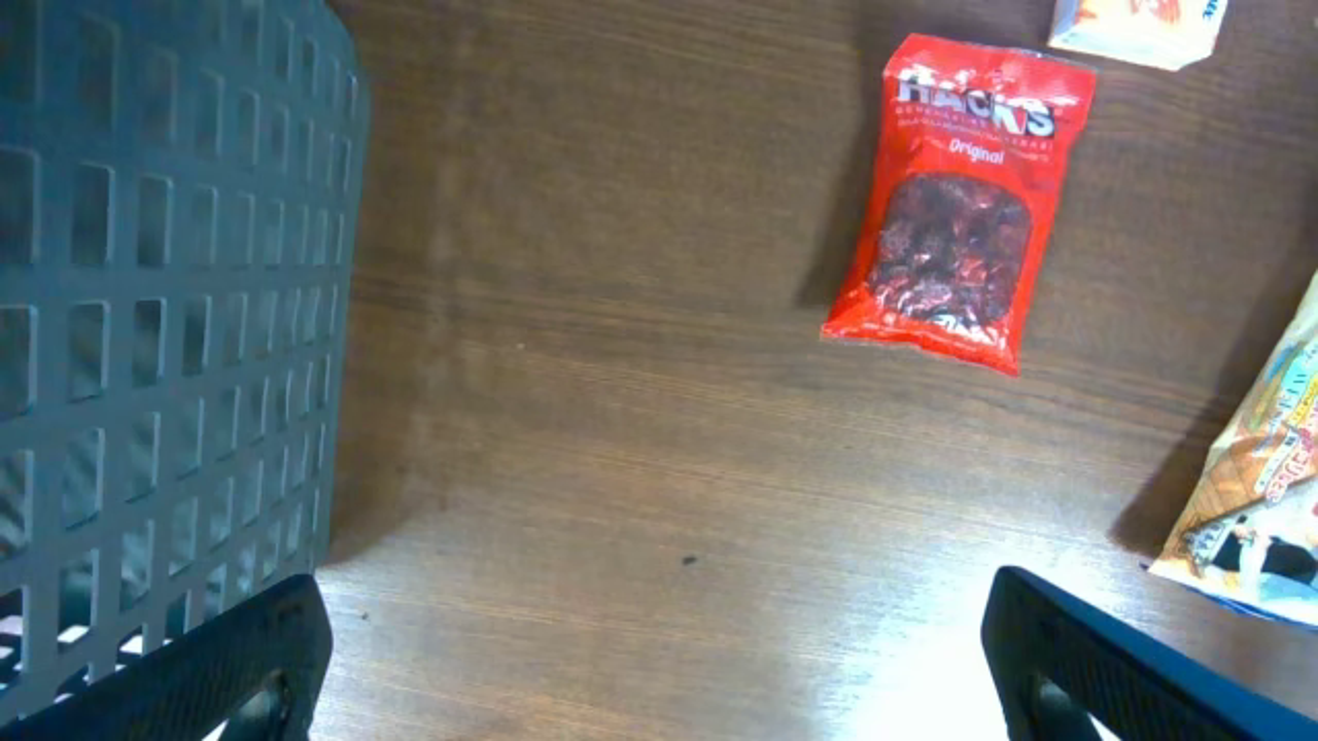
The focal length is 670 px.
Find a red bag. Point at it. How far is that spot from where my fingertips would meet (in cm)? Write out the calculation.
Where the fingertips would meet: pixel (654, 608), depth ≈ 9.5 cm
Red bag: pixel (985, 106), depth ≈ 34.6 cm
Forward = object depth - fingertip depth = 34.6 - 9.5 = 25.1 cm
Right of the fingertips ≈ 17.0 cm
Down from the fingertips ≈ -17.2 cm
Distance = sqrt(forward^2 + right^2 + down^2) = sqrt(25.1^2 + 17.0^2 + (-17.2)^2) = 34.9 cm
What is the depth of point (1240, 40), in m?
0.365
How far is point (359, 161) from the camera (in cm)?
36.7
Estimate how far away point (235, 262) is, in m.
0.251
